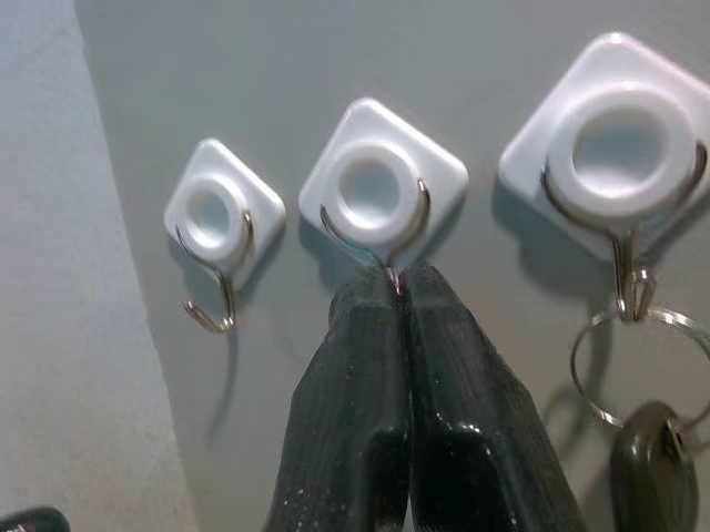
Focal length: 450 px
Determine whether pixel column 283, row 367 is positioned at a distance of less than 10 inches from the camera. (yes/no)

yes

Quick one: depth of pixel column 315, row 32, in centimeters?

About 12.2 centimeters from the camera.

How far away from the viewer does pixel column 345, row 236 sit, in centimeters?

Somewhere near 12.5 centimeters.

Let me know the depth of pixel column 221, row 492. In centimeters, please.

About 17.8 centimeters from the camera.

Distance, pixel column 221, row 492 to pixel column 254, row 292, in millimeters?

That's roughly 88 millimeters.

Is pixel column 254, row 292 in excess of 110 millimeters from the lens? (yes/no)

yes

